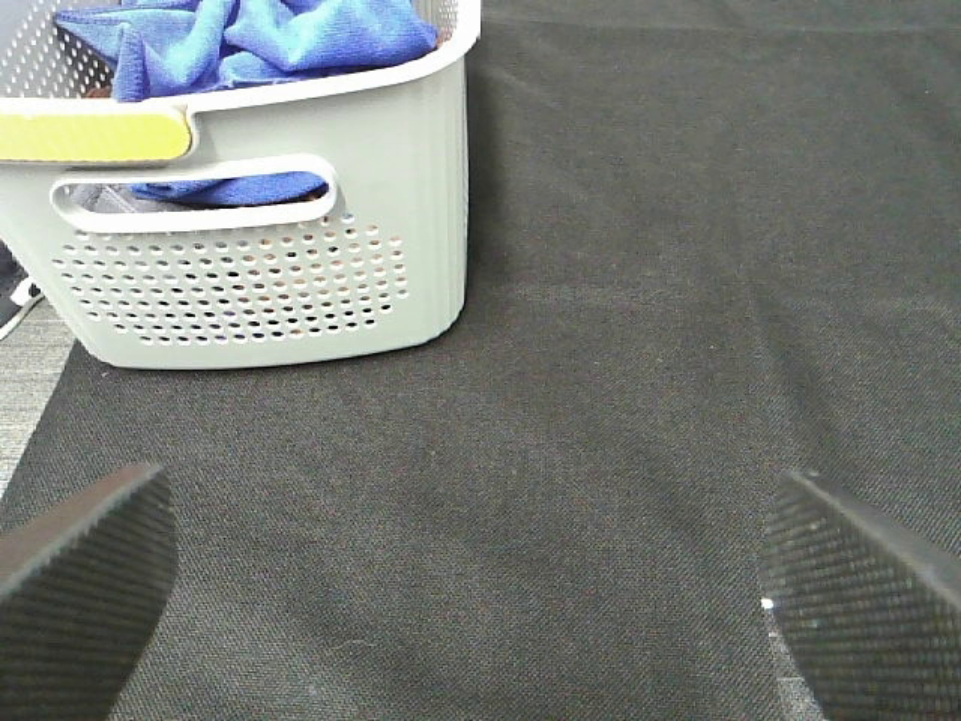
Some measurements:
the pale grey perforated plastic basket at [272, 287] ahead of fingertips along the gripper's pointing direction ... 26.5 centimetres.
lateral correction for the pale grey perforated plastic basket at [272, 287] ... 10.2 centimetres left.
